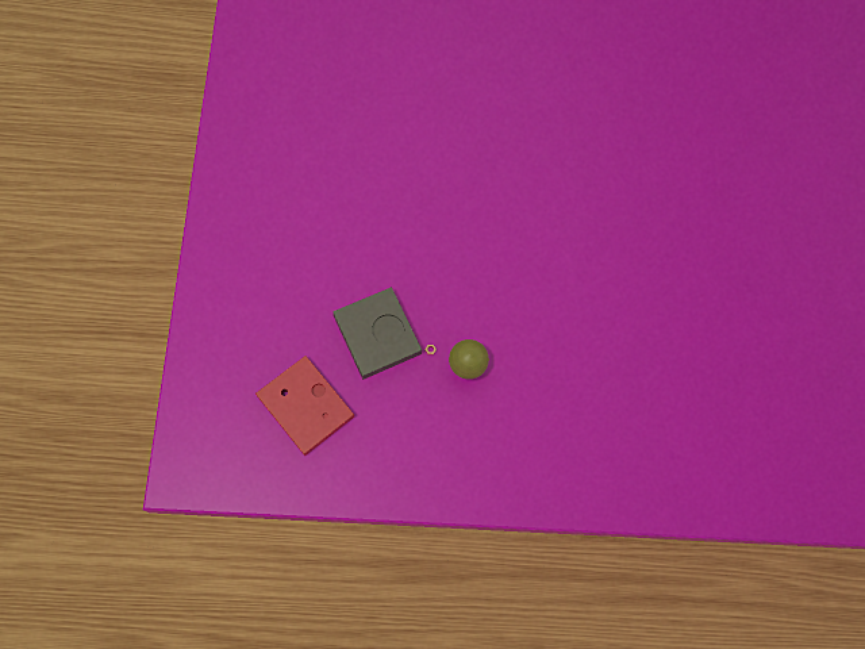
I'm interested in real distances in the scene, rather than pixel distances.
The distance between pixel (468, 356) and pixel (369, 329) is 10 cm.
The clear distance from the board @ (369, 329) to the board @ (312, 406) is 3 cm.
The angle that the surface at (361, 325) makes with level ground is 0°.
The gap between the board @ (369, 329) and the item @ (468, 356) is 3 cm.
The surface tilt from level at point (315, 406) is 1°.
